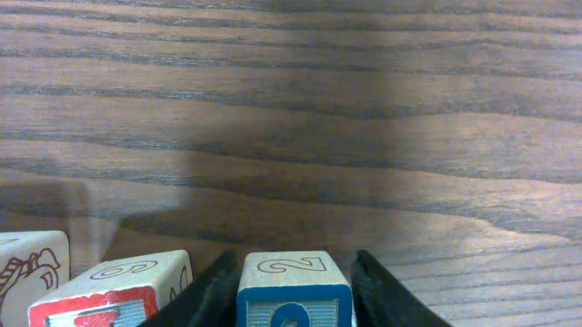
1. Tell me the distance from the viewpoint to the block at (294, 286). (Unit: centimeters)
7.4
